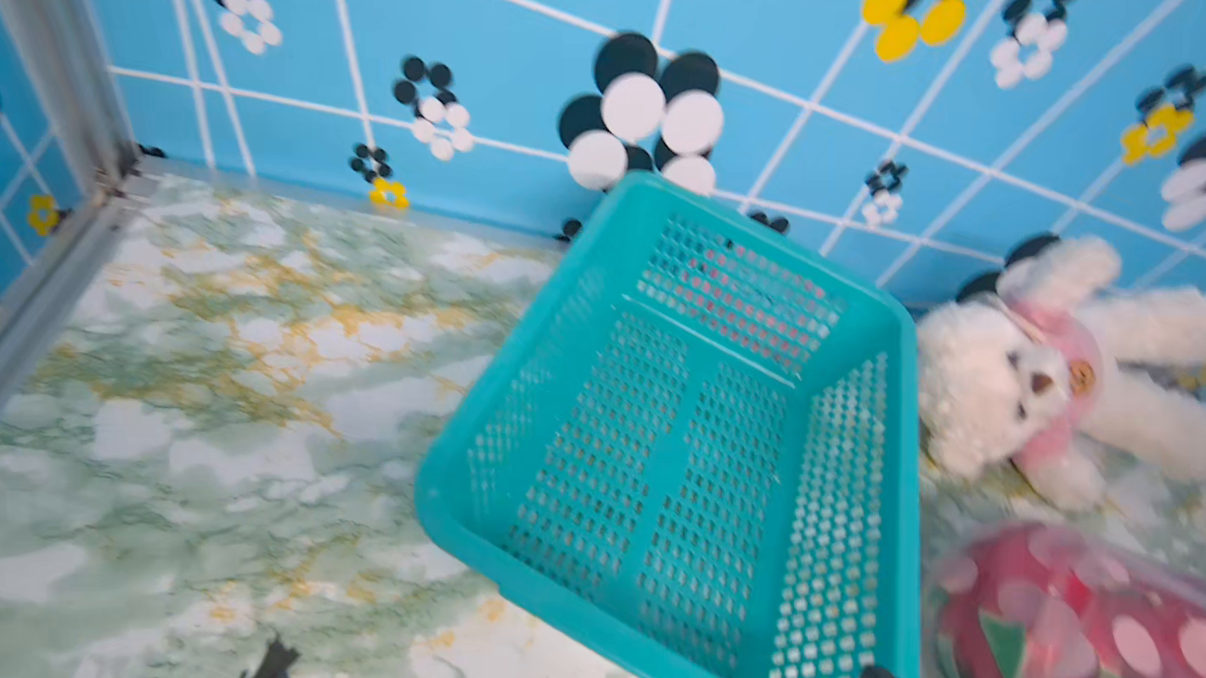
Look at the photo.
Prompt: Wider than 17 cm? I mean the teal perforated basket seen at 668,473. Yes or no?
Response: yes

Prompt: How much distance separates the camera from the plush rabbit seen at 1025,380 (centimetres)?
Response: 47.8 cm

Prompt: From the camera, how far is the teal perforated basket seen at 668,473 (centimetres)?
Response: 44.6 cm

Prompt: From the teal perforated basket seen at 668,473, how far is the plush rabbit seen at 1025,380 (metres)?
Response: 0.313 m

